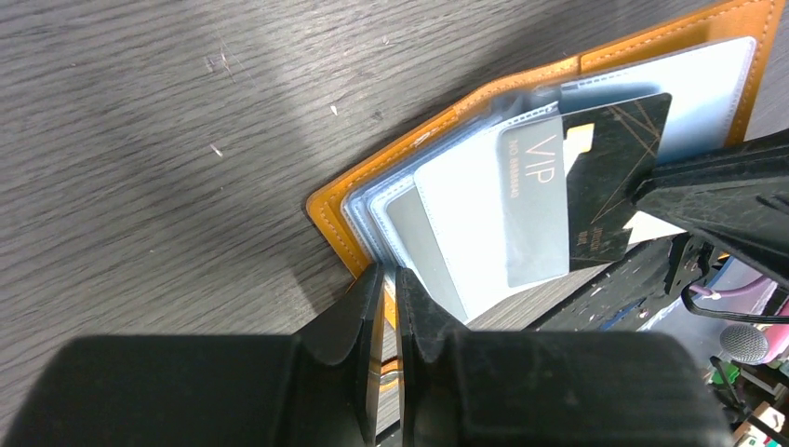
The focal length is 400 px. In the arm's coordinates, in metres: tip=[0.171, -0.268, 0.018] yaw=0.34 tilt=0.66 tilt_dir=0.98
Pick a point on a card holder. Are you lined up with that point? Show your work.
Card holder: at (743, 22)
Spot straight below the gripper: (375, 264)
Gap right in the picture ≈ 0.100 m
Gap up in the picture ≈ 0.085 m
Picture right, in the arm's axes = (cos(yaw), sin(yaw)) = (cos(0.34), sin(0.34)) = (0.943, 0.333)
Picture up, in the arm's axes = (-sin(yaw), cos(yaw)) = (-0.333, 0.943)
Move = gap right × picture right + gap up × picture up = 0.100 × (0.943, 0.333) + 0.085 × (-0.333, 0.943) = (0.066, 0.113) m
Goal = tip + move = (0.171, -0.268) + (0.066, 0.113) = (0.237, -0.155) m
Length of the move = √(0.066² + 0.113²) = 0.131 m
Lined up (within 0.02 m)? 0.131 ≥ 0.02, so no
